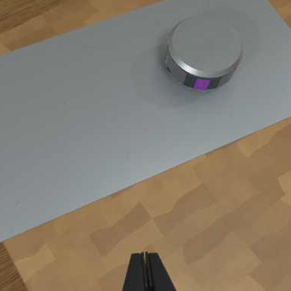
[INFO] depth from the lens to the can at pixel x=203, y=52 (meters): 0.406
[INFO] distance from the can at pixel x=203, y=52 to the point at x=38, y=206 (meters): 0.241
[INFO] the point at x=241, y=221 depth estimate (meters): 0.374
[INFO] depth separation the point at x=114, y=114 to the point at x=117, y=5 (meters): 0.065
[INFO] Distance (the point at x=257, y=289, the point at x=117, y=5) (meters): 0.367
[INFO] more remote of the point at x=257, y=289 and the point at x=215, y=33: point at x=215, y=33
